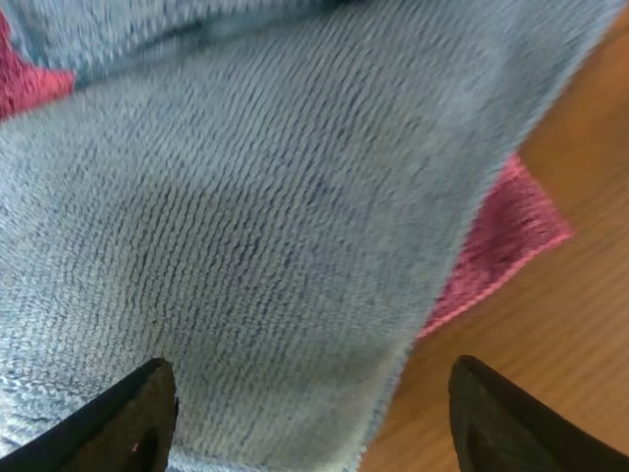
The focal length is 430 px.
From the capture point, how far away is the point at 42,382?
10.6cm

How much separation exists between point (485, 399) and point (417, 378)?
0.06 m

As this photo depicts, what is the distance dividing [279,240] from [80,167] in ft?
0.17

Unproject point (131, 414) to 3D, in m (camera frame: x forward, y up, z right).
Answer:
(0.077, -0.033, -0.034)

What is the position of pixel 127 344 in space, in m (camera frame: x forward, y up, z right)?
(0.099, -0.026, -0.044)

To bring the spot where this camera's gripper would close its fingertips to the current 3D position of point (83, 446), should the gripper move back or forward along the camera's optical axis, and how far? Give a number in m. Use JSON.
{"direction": "back", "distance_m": 0.032}

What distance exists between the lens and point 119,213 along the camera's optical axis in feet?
0.32

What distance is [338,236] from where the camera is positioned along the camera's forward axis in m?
0.10

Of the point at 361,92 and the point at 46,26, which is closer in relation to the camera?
the point at 361,92

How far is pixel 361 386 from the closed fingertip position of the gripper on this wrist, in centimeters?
1.8

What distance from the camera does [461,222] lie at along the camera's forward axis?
0.349ft

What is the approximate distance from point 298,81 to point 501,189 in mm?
73

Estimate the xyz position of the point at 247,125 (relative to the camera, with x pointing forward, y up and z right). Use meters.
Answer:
(0.095, 0.025, -0.015)

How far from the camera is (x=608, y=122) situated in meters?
0.14

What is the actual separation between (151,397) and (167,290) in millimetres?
23

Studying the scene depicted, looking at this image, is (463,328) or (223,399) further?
(463,328)

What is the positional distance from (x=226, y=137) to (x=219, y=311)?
40mm

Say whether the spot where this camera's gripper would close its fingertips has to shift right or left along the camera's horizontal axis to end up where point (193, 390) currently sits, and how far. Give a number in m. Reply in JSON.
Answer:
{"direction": "left", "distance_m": 0.027}

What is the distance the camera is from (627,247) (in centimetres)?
14.0

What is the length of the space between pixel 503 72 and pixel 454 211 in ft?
0.12

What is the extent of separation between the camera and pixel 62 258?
101 mm

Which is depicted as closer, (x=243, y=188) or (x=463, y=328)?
(x=243, y=188)

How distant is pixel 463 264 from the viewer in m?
0.13

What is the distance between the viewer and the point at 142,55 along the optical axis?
121 mm

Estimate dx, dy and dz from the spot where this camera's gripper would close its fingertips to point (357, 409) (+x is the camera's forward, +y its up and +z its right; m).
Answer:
(0.012, -0.009, 0.013)
